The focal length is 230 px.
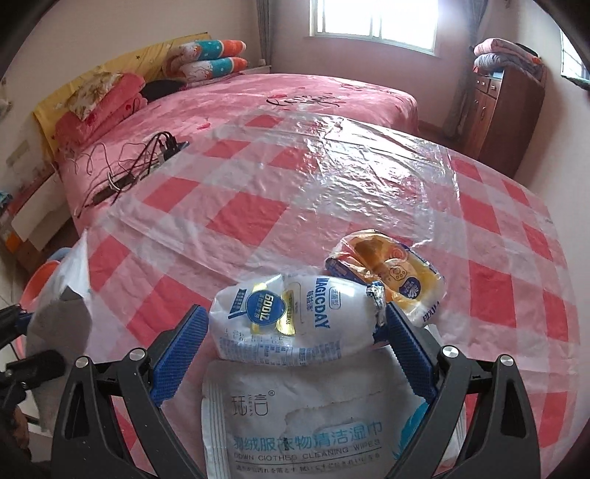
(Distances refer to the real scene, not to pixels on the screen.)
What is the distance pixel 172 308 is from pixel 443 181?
1.031 ft

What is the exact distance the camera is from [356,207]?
202 mm

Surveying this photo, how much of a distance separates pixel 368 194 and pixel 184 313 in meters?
0.193

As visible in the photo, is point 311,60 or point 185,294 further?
point 311,60

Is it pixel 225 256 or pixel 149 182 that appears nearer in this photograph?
pixel 225 256

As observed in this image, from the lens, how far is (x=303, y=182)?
0.229m

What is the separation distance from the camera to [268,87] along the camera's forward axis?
1.002m

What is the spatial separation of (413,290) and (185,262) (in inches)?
6.64

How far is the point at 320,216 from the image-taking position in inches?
7.68

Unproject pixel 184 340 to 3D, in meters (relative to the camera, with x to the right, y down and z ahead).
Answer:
(-0.049, 0.043, 0.085)

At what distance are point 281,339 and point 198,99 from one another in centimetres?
133.0

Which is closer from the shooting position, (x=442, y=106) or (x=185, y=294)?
(x=185, y=294)

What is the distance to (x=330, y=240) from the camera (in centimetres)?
17.7

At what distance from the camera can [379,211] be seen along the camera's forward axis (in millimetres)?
198

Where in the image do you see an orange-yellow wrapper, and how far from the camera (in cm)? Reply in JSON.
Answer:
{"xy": [391, 272], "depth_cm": 14.3}

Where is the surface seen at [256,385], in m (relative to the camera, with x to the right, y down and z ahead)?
(-0.019, 0.067, 0.091)

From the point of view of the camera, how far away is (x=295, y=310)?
10.9 centimetres

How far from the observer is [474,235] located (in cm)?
17.7

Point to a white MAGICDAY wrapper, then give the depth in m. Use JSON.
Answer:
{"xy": [295, 320], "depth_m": 0.106}
